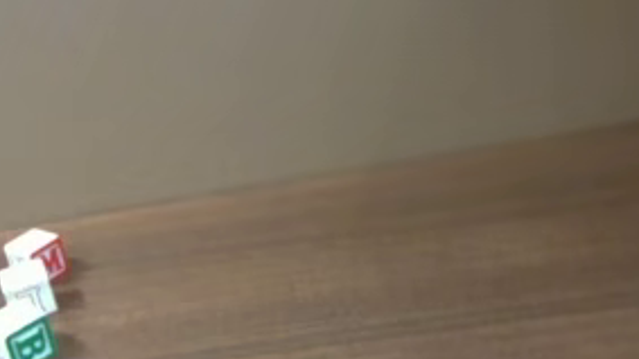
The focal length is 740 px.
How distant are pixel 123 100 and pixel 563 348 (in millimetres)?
383

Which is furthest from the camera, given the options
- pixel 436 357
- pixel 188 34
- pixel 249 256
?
pixel 188 34

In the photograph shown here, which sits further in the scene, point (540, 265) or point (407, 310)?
point (540, 265)

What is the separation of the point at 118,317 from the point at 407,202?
9.38 inches

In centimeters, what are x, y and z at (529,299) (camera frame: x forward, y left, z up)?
(44.6, -12.3, -7.1)

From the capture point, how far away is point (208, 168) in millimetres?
630

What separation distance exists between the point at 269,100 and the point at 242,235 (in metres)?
0.126

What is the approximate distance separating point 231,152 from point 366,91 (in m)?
0.126

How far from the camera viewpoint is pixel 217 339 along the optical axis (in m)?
0.438

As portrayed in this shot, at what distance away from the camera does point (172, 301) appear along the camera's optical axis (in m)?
0.480

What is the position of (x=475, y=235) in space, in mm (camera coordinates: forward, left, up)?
(520, -106, -39)

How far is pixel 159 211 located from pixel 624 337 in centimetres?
36.9

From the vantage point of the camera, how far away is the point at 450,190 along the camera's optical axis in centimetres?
59.1

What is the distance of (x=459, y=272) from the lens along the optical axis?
0.482 metres

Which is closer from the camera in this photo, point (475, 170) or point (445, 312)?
point (445, 312)

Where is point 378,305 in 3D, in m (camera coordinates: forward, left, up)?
(0.455, -0.035, -0.078)

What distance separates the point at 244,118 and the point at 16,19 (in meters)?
0.199

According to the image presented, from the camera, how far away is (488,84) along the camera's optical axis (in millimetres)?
643

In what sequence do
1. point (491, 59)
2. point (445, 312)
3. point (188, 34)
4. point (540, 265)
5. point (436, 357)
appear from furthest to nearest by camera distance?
point (491, 59), point (188, 34), point (540, 265), point (445, 312), point (436, 357)

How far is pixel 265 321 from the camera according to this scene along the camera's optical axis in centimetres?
45.1

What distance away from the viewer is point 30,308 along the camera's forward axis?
435 millimetres

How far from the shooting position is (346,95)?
2.052 ft
